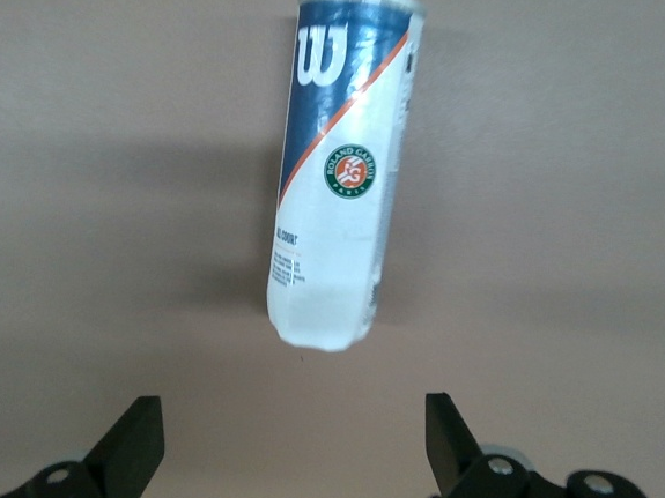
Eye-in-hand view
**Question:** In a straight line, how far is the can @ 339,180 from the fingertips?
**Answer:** 132 mm

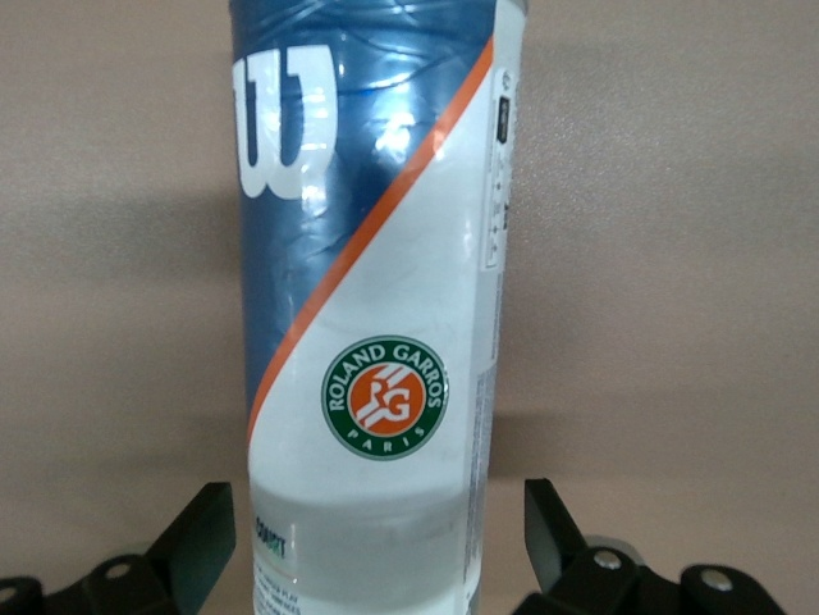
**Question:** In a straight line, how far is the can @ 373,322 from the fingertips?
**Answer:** 79 mm

